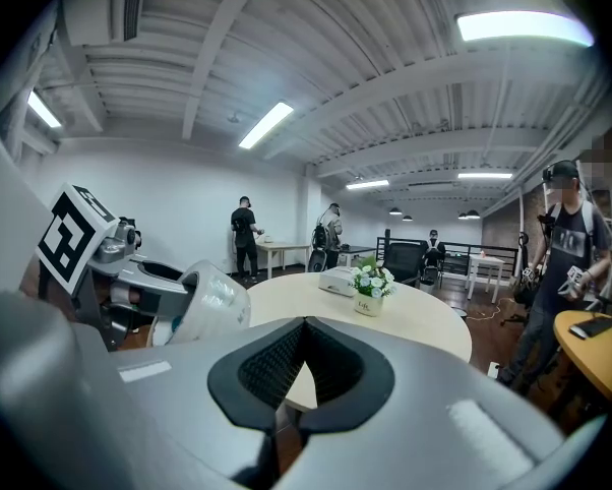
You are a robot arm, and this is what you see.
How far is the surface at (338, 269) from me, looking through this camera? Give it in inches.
35.3 inches

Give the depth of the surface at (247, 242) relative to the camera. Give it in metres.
2.763 metres

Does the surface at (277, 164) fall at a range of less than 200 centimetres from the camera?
No

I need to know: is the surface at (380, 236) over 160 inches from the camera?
Yes

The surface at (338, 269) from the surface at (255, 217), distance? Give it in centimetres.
291.5 centimetres

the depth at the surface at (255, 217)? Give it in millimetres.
3364 millimetres

